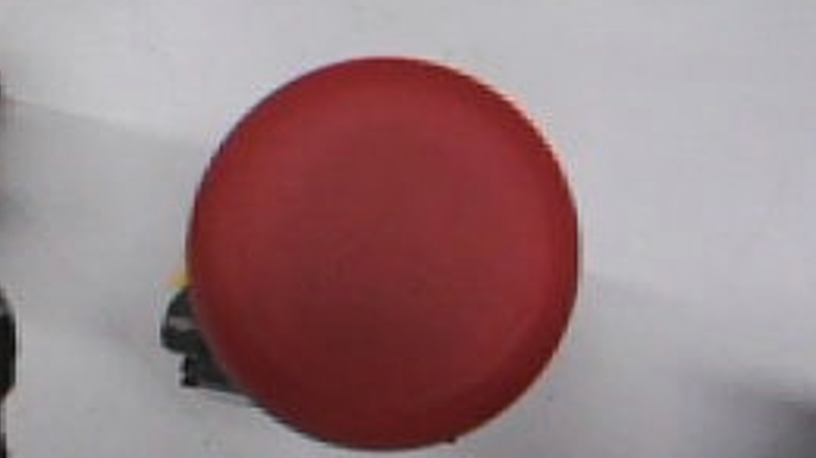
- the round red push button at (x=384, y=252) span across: 0.039 m
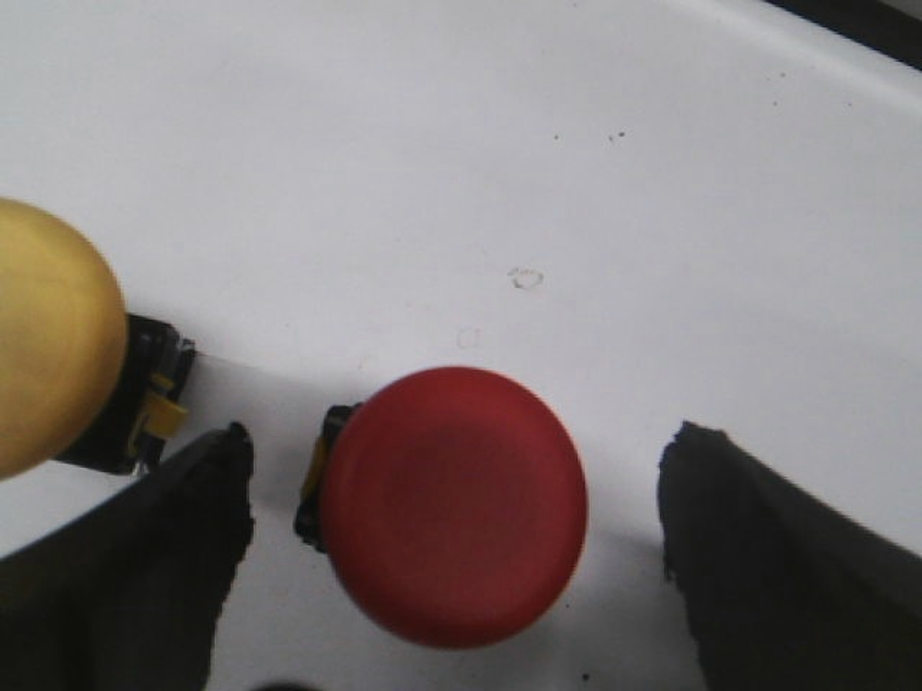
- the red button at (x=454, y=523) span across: 0.038 m
